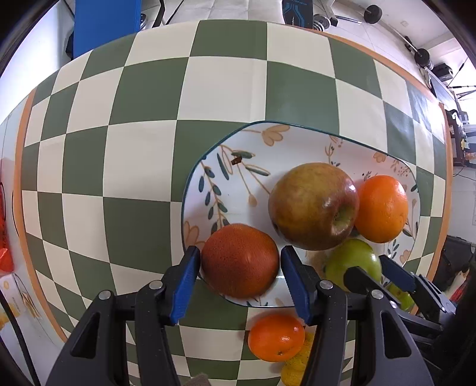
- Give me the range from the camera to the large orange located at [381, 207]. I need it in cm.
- It's roughly 12 cm from the lens.
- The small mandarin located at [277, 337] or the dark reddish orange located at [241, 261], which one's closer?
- The dark reddish orange, it seems.
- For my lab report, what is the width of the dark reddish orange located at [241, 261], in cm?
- About 5 cm.
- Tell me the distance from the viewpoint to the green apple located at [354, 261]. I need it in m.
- Roughly 0.13 m from the viewpoint.
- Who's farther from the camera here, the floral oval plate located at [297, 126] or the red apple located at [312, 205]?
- The floral oval plate is the more distant one.
